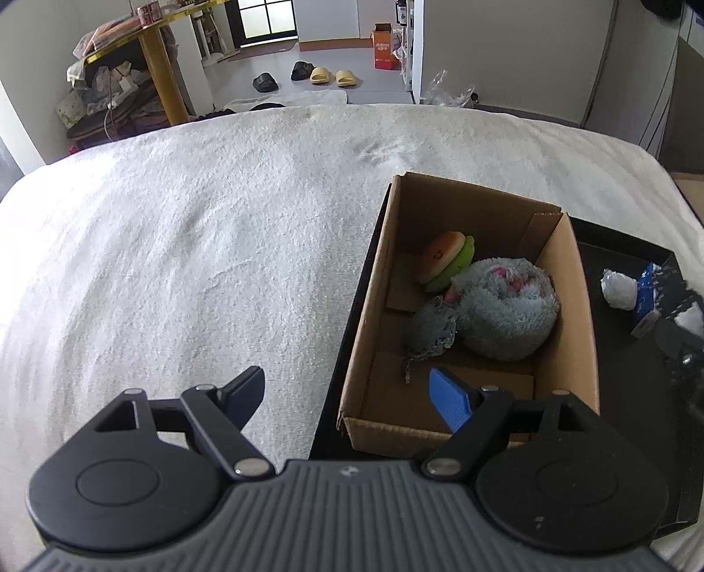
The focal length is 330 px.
Measured in 3D, the distance from the point at (119, 295) to the point at (270, 559) is 375 millimetres.
Seen from the camera, the point at (270, 559) lies at a depth of 36 millimetres.
The camera is separated from the point at (312, 93) by 1354 millimetres.
The camera's distance to the point at (202, 93) comes out to 1264 millimetres.
Of the point at (478, 128) and the point at (323, 208), the more distant from the viewpoint is the point at (478, 128).
